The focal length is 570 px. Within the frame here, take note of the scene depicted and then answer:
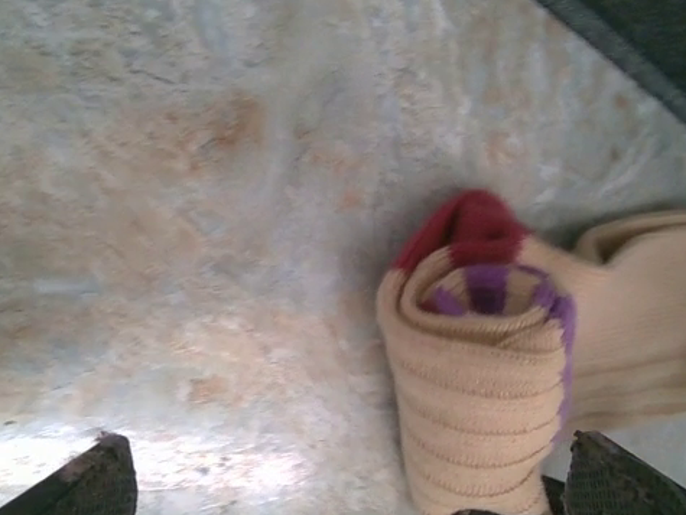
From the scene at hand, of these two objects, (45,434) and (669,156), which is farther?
(669,156)

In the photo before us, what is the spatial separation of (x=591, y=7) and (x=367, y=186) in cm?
8.5

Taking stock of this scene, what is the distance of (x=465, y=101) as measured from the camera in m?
0.157

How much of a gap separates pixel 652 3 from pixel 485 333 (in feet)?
0.320

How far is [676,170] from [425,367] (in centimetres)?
14.5

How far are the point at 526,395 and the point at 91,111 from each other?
11.1 cm

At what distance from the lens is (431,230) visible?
152 millimetres

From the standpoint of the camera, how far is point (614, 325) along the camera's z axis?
198 mm

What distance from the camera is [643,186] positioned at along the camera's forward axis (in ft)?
0.672

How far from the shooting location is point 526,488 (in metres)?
0.146

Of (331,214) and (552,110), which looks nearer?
(331,214)

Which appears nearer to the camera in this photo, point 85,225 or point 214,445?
point 85,225

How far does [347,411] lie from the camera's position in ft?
0.522

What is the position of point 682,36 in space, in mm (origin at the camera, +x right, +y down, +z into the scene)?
(95, -62, 157)

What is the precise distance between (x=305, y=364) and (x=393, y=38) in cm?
8.6

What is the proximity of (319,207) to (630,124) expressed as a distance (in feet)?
0.398

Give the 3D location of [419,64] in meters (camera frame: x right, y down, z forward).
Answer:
(0.020, -0.050, 0.147)

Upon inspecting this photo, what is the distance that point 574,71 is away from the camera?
0.175 m

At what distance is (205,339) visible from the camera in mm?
134

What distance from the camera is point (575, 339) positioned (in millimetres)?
192

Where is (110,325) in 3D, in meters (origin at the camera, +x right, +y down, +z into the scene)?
(-0.050, 0.015, 0.122)

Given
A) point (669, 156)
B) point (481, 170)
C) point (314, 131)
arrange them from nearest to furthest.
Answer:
point (314, 131), point (481, 170), point (669, 156)

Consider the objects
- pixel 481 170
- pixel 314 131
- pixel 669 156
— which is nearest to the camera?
pixel 314 131
